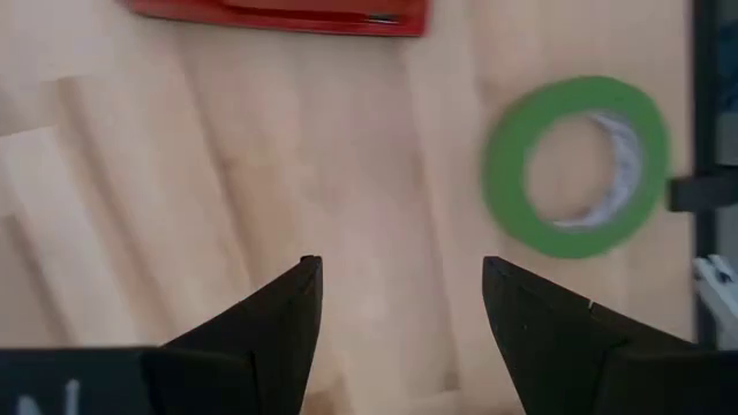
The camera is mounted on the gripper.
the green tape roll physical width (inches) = 4.9
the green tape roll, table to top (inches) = 1.2
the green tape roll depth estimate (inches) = 9.4
